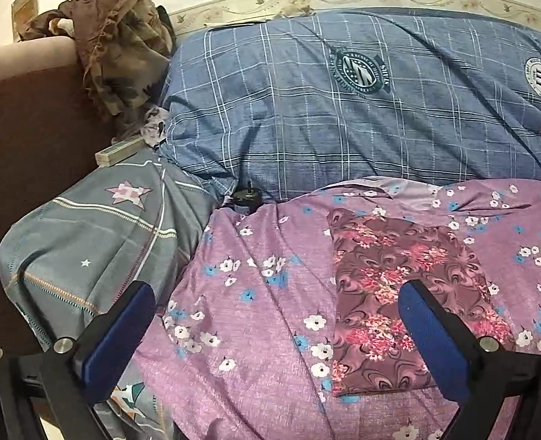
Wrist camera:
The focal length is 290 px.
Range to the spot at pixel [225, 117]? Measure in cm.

65.6cm.

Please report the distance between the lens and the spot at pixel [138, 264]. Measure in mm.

Looks like 424mm.

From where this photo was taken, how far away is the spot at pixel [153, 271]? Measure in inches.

Looks like 17.0in.

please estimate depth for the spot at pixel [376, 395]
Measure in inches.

Approximately 9.9in.

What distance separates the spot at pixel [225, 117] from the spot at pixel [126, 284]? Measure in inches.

Approximately 17.6in.

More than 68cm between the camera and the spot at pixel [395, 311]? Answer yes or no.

no

